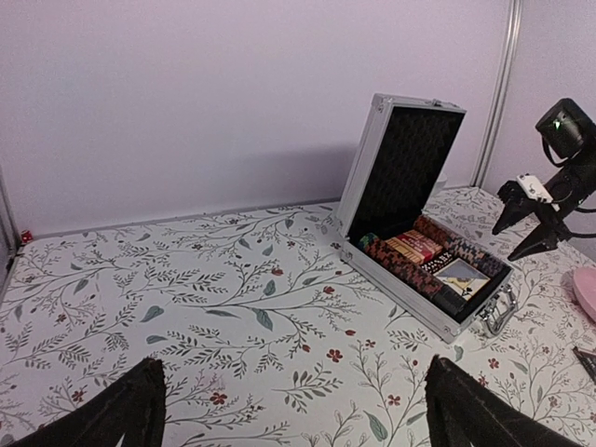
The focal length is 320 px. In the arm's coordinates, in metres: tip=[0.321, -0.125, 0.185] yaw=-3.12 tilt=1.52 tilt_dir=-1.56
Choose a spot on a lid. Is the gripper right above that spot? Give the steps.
Lid: at (408, 135)
Going straight down, the gripper lands: below the image
Offset right in the image ≈ 0.145 m
Offset up in the image ≈ 0.332 m
Image right, in the arm's axes = (cos(yaw), sin(yaw)) = (cos(-3.12), sin(-3.12)) = (-1.000, -0.022)
Image up, in the arm's axes = (-sin(yaw), cos(yaw)) = (0.022, -1.000)
Move = offset right × image right + offset up × image up = 0.145 × (-1.000, -0.022) + 0.332 × (0.022, -1.000) = (-0.138, -0.335) m
Goal = tip + move = (0.321, -0.125) + (-0.138, -0.335) = (0.183, -0.460) m
Distance to move = √((-0.138)² + (-0.335)²) = 0.362 m
Lined up (within 0.02 m)? 0.362 ≥ 0.02, so no
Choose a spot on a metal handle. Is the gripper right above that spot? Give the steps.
Metal handle: at (494, 323)
Going straight down, the gripper lands: below the image
Offset right in the image ≈ 0.289 m
Offset up in the image ≈ 0.189 m
Image right, in the arm's axes = (cos(yaw), sin(yaw)) = (cos(-3.12), sin(-3.12)) = (-1.000, -0.022)
Image up, in the arm's axes = (-sin(yaw), cos(yaw)) = (0.022, -1.000)
Move = offset right × image right + offset up × image up = 0.289 × (-1.000, -0.022) + 0.189 × (0.022, -1.000) = (-0.285, -0.195) m
Goal = tip + move = (0.321, -0.125) + (-0.285, -0.195) = (0.036, -0.320) m
Distance to move = √((-0.285)² + (-0.195)²) = 0.345 m
Lined up (within 0.02 m)? 0.345 ≥ 0.02, so no
